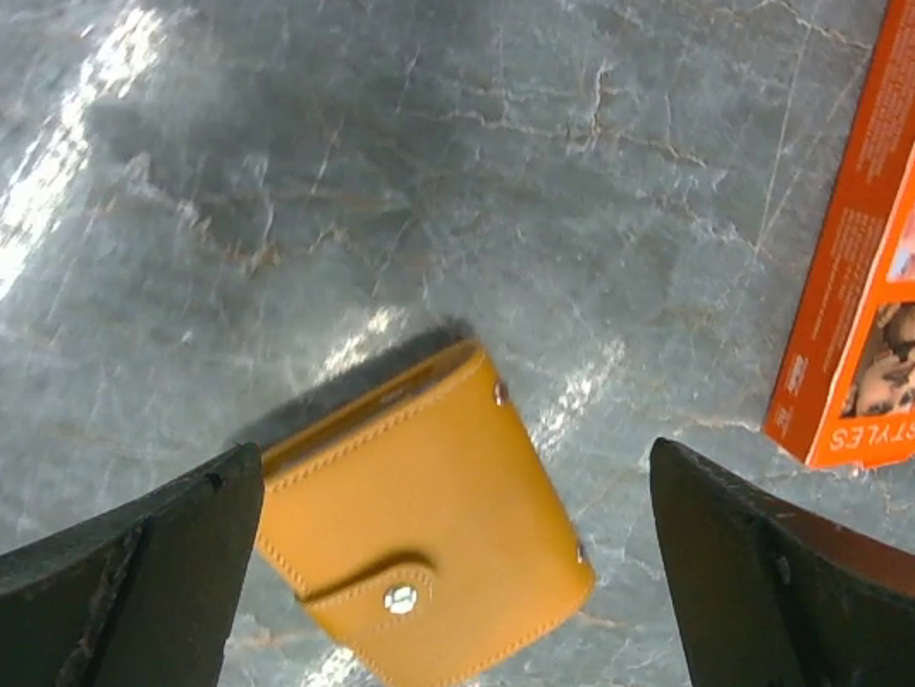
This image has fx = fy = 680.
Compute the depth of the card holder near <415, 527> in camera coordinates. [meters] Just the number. 0.191
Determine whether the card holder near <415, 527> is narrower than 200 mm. yep
